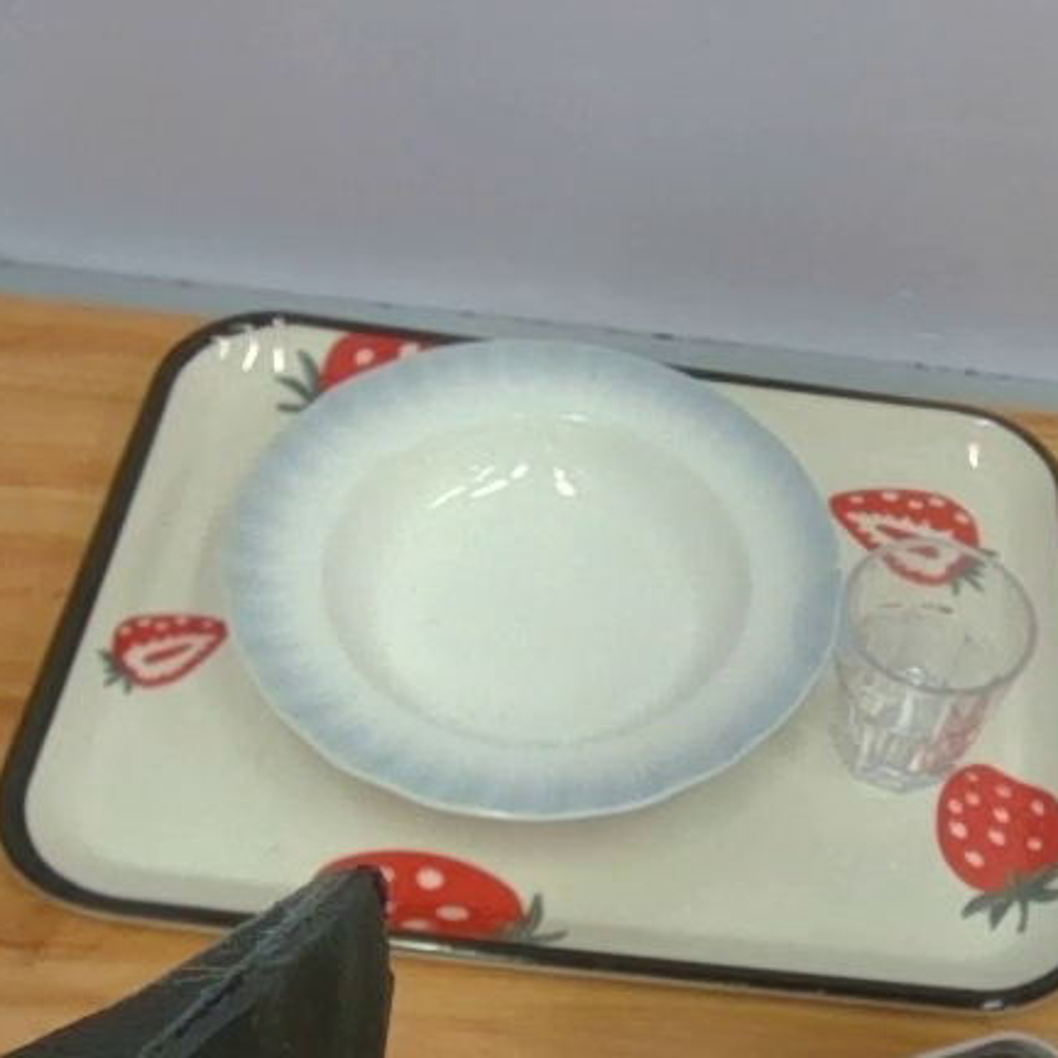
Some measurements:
To fit around the white bowl, the fingers should spread 20.5 cm.
